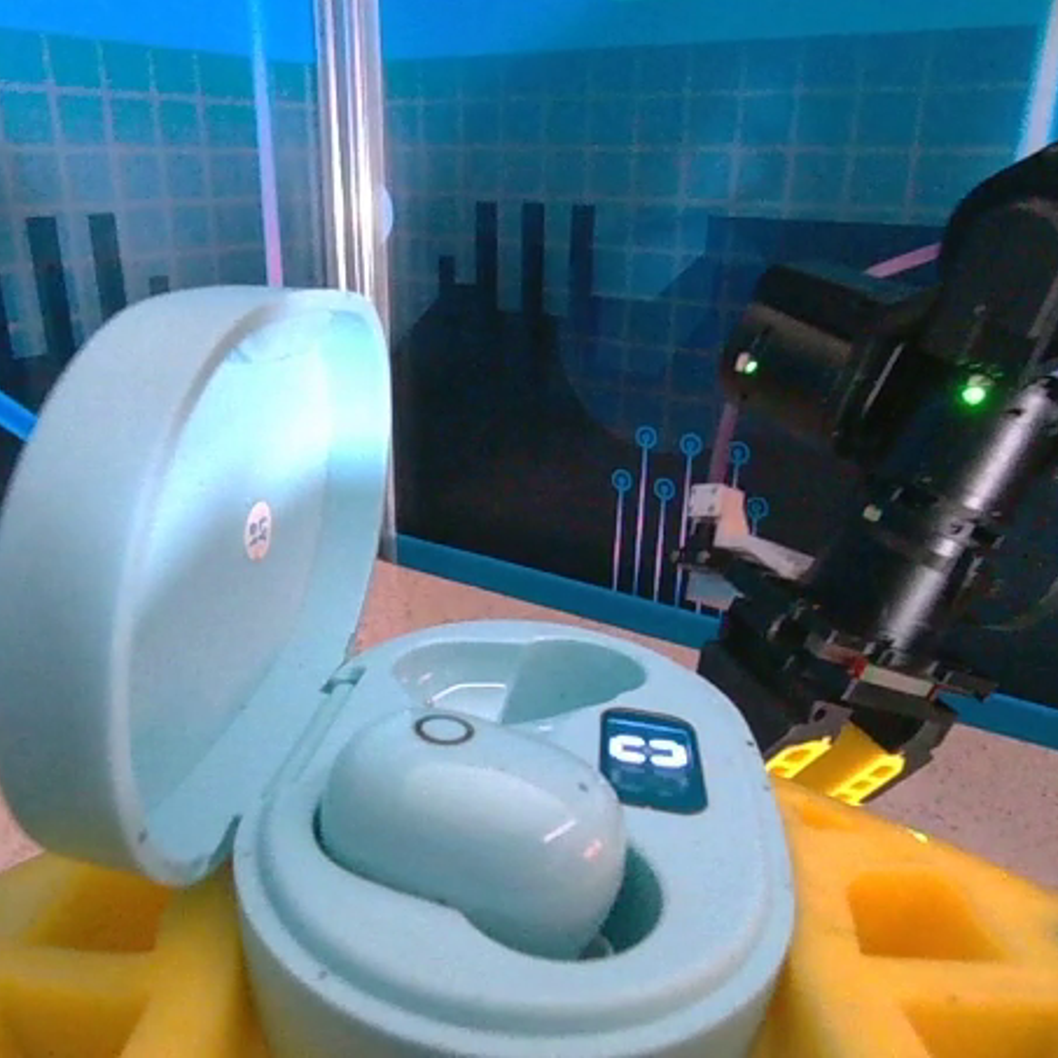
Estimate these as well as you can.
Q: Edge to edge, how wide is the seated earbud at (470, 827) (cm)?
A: 1.2 cm.
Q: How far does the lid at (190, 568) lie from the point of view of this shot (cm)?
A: 6.7 cm.
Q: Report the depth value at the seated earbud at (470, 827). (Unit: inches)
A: 2.1 in.
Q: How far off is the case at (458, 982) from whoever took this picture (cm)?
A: 4.8 cm.
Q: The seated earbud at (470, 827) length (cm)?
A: 2.0 cm.
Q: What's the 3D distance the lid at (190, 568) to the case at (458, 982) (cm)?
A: 3.5 cm.
